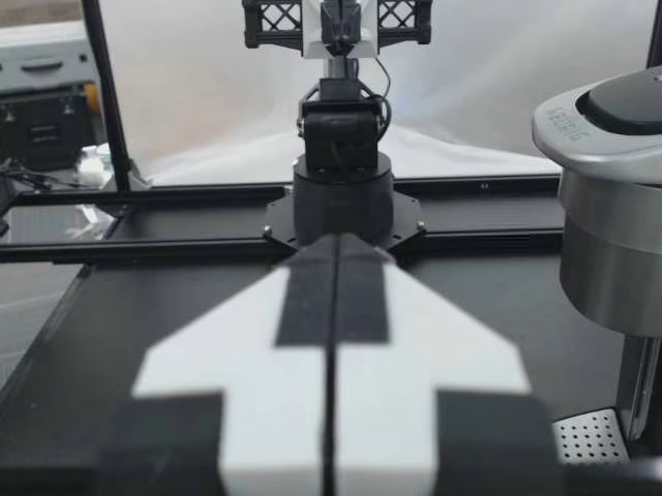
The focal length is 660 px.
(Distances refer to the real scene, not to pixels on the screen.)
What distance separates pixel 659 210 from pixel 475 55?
0.699 metres

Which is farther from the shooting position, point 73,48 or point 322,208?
point 73,48

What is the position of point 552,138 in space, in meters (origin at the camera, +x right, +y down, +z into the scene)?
(0.115, -0.061, 0.336)

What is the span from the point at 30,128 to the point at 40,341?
2654mm

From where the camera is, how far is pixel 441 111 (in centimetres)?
100.7

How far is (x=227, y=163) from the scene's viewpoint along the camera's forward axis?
3.267ft

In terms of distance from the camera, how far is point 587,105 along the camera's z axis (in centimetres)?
35.9

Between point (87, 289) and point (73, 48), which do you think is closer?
point (87, 289)

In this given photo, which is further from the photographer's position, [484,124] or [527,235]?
[484,124]

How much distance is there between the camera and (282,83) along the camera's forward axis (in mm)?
949

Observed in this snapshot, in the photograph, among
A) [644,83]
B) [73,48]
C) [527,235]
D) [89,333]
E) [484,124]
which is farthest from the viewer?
[73,48]

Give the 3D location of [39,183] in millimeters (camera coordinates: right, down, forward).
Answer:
(-435, -113, 992)

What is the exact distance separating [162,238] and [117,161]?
0.535 feet

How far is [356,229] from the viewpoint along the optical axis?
2.564ft

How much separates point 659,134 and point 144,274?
61.4cm

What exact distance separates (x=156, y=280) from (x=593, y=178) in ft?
1.843

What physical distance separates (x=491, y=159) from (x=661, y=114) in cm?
70.7

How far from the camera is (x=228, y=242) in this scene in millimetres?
828

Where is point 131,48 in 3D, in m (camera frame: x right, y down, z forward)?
(-0.266, -0.285, 0.893)

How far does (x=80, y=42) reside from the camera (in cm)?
289.8

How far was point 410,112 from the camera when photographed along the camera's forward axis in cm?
102.7

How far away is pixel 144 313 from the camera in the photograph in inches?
27.87

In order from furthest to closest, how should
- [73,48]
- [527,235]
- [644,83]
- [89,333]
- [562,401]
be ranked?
[73,48] > [527,235] > [89,333] > [562,401] > [644,83]
